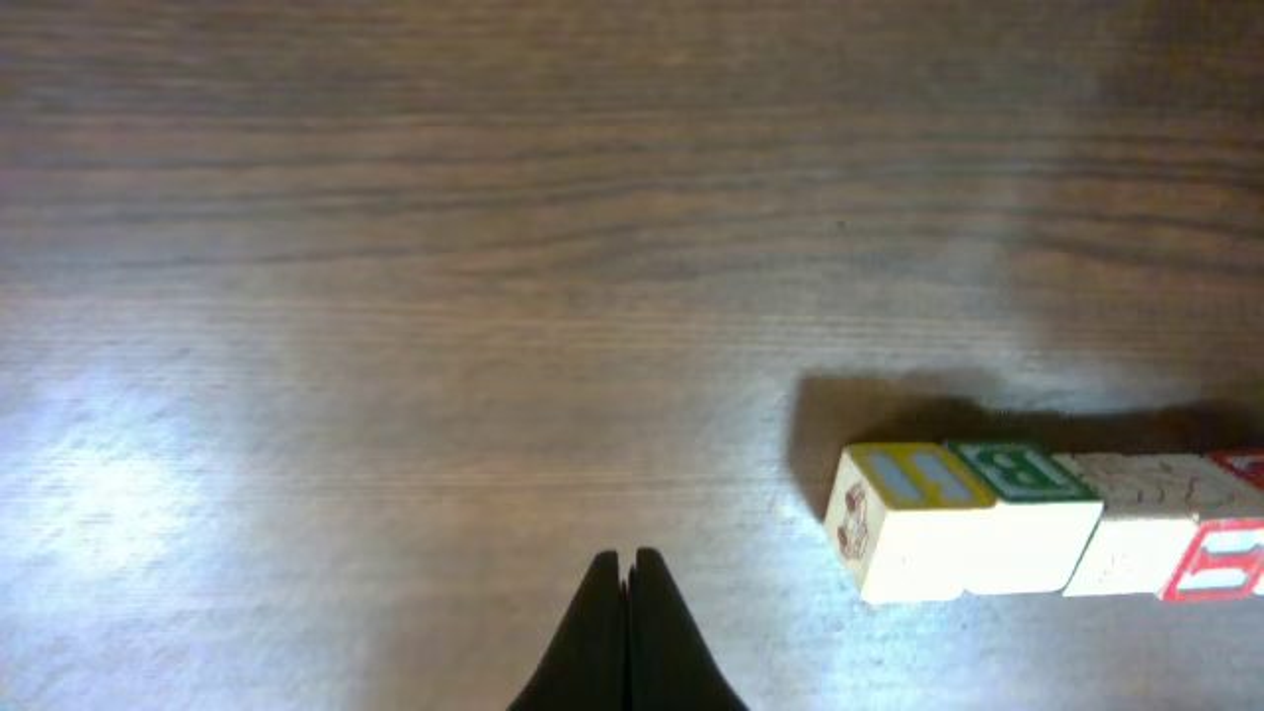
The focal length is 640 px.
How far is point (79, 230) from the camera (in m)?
0.14
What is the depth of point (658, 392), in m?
0.17
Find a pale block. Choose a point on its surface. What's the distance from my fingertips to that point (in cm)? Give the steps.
Where the fingertips would meet: pixel (627, 584), depth ≈ 9.5 cm
Pale block: pixel (911, 504), depth ≈ 16.0 cm
Forward = object depth − fingertip depth = 16.0 − 9.5 = 6.5 cm
Right of the fingertips ≈ 7.1 cm
Down from the fingertips ≈ 0.3 cm
Straight-line distance = √(forward² + right² + down²) = √(6.5² + 7.1² + 0.3²) = 9.6 cm
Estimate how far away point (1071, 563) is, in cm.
17.2
